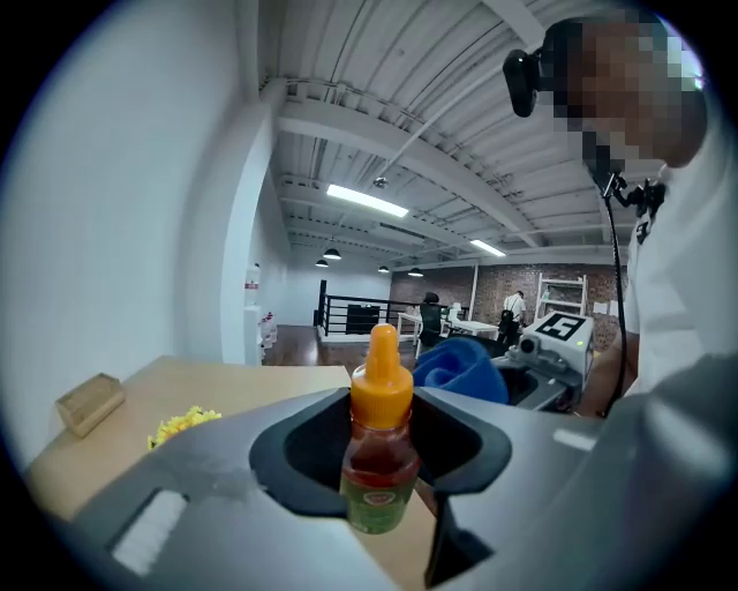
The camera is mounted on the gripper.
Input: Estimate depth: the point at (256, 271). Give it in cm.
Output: 172.3 cm
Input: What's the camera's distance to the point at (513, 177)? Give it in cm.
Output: 170.4 cm
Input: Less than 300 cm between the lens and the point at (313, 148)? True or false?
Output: True
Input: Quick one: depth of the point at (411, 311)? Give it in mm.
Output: 3543 mm
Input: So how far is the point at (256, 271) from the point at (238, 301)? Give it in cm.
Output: 65.7 cm
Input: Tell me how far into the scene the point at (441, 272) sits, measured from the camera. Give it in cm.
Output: 578.2 cm
